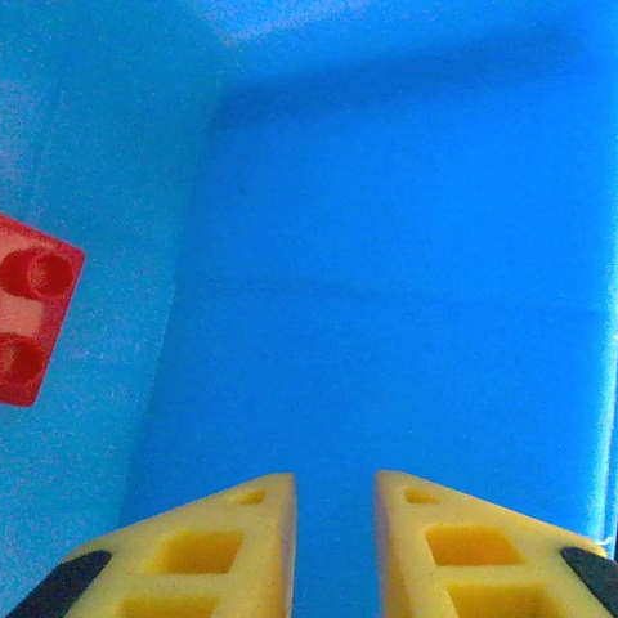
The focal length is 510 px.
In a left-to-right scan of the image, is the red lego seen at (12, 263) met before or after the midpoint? Before.
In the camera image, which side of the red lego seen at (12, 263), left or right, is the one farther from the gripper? Left.
